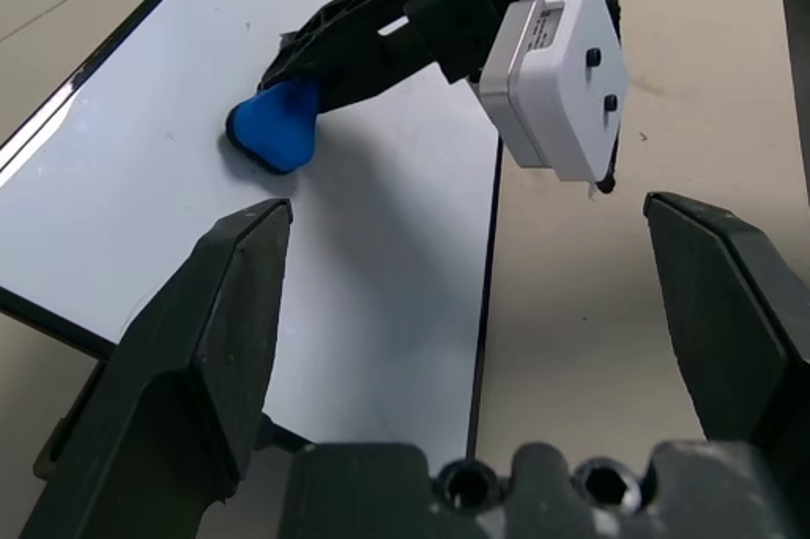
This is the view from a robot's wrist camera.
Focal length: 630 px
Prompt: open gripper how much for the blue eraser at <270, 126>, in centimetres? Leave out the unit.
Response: 3.4

